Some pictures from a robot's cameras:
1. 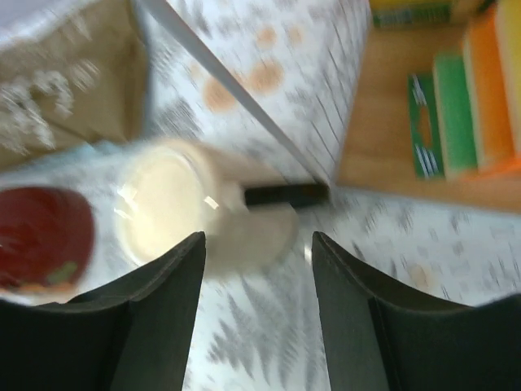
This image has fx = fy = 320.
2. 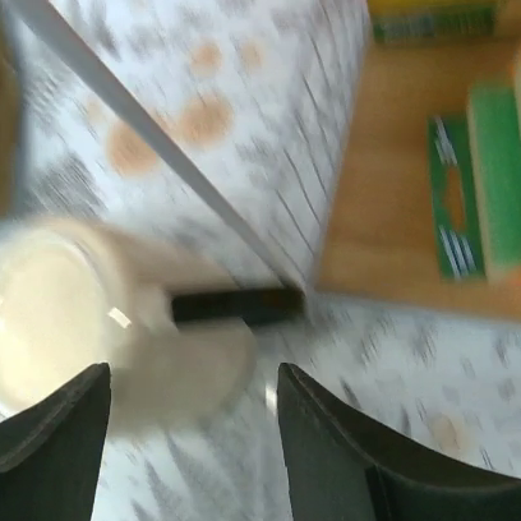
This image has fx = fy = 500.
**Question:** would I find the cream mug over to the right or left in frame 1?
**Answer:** left

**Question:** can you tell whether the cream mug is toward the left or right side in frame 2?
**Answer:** left

